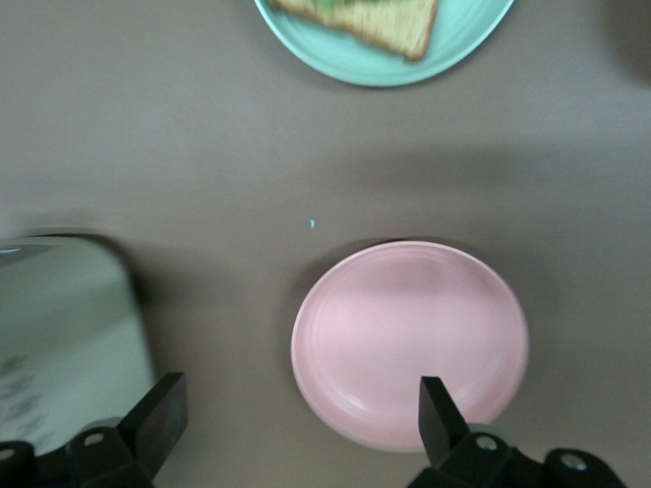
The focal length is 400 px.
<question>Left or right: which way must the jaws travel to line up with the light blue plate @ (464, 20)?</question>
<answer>right</answer>
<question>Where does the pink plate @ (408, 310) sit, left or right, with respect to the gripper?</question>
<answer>right</answer>
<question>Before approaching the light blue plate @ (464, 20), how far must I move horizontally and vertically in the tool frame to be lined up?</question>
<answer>right by 10.8 centimetres / up by 21.5 centimetres</answer>
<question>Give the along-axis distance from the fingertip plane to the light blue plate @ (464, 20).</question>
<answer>13.7 centimetres</answer>
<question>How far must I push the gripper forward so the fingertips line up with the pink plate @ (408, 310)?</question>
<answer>18.6 centimetres</answer>
